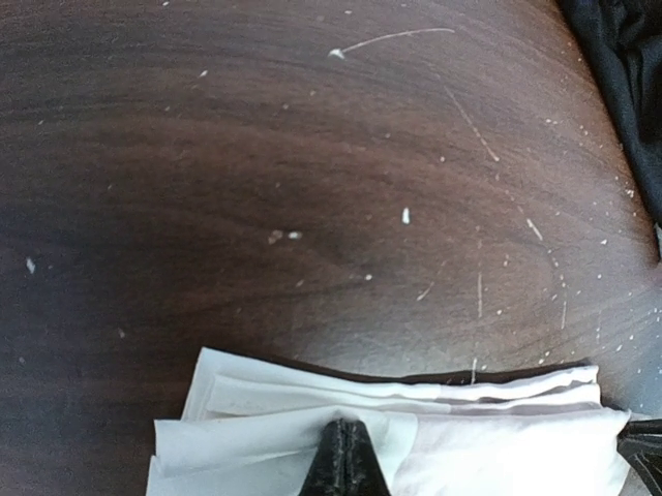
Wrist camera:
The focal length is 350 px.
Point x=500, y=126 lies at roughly 11.6 centimeters from the camera.
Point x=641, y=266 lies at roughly 16.3 centimeters from the camera.
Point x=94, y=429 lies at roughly 7.3 centimeters from the camera.
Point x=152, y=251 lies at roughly 7.9 centimeters from the camera.
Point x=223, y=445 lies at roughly 8.2 centimeters from the camera.
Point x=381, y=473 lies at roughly 6.7 centimeters from the camera.
